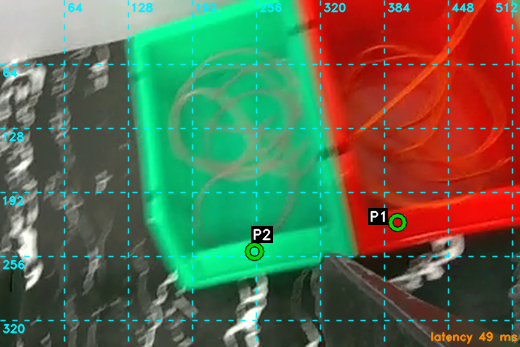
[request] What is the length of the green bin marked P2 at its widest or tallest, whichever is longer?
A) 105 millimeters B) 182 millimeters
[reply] B)
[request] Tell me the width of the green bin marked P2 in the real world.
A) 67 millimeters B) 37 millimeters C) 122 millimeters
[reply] C)
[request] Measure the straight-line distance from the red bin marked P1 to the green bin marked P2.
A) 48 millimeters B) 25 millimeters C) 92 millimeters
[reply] C)
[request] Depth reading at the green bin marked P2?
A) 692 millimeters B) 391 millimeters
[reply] B)
